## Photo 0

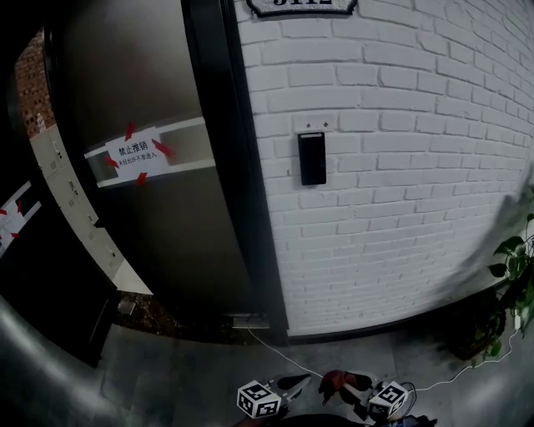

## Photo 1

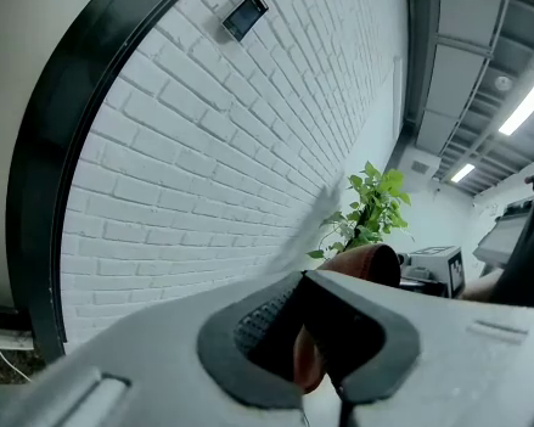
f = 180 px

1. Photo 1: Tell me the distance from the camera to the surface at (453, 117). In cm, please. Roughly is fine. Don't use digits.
One hundred fifty-six centimetres
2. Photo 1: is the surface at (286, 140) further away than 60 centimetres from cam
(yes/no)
Yes
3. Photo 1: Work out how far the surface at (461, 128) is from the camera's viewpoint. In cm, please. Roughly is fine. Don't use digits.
One hundred ninety centimetres
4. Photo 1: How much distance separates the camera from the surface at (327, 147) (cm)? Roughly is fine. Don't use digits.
One hundred centimetres
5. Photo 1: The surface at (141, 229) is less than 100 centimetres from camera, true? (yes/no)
Yes
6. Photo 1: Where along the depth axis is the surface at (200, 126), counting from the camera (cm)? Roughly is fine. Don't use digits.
Forty-seven centimetres
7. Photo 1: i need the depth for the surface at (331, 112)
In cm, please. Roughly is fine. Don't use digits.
Eighty-five centimetres
